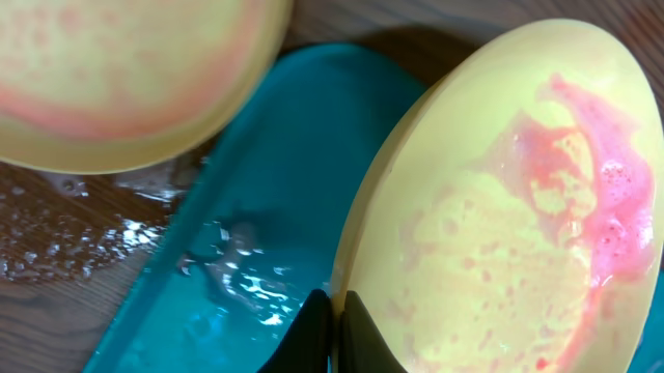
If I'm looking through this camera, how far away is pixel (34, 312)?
The depth is 7.5 inches.
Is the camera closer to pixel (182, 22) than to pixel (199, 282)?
Yes.
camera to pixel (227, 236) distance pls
The depth is 7.4 inches.
